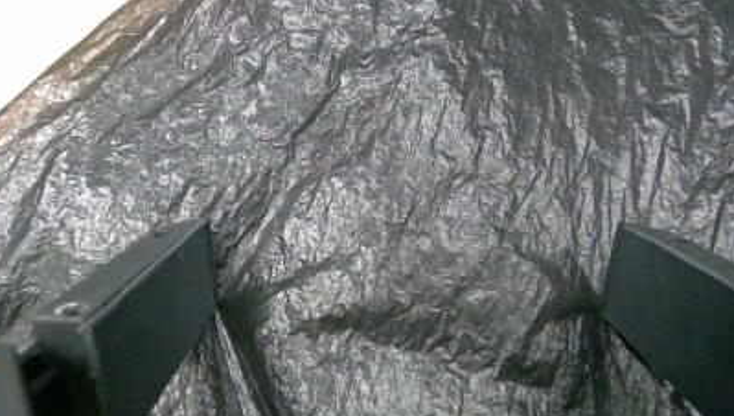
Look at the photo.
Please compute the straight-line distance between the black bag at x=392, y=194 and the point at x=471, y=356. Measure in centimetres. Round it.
about 6 centimetres

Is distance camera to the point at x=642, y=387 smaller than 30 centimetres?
yes

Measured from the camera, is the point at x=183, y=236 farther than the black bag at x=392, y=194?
no

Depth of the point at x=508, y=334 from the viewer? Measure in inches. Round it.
about 5 inches

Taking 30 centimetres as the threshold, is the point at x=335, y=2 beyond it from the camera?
no

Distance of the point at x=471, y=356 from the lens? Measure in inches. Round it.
about 5 inches

